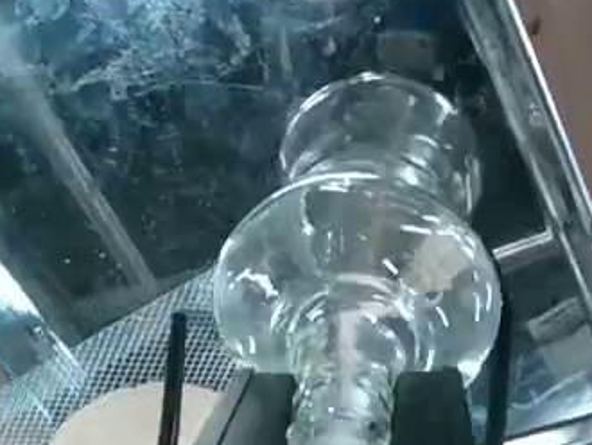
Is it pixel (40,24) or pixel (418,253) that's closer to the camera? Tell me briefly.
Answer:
The nearer one is pixel (418,253).
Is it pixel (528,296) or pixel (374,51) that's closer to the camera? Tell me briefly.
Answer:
The nearer one is pixel (374,51).
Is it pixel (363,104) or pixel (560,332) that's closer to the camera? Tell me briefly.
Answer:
The nearer one is pixel (363,104).
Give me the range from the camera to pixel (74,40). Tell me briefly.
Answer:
It's 213 mm away.
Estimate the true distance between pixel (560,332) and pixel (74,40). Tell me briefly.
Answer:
Roughly 182 mm in a straight line.
